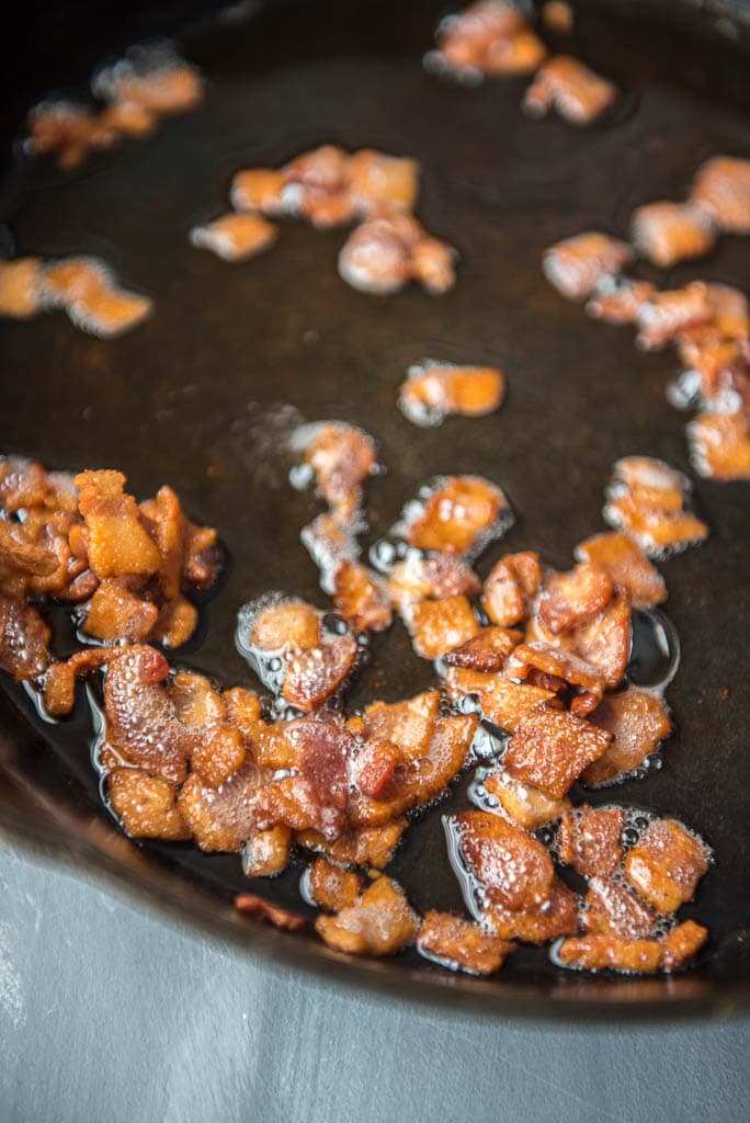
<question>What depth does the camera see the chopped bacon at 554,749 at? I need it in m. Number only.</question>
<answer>0.260</answer>
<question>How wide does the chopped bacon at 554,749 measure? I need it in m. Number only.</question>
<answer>0.013</answer>
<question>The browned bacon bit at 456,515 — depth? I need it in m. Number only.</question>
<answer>0.294</answer>
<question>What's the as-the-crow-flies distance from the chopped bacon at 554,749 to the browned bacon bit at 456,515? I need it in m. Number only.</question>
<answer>0.050</answer>
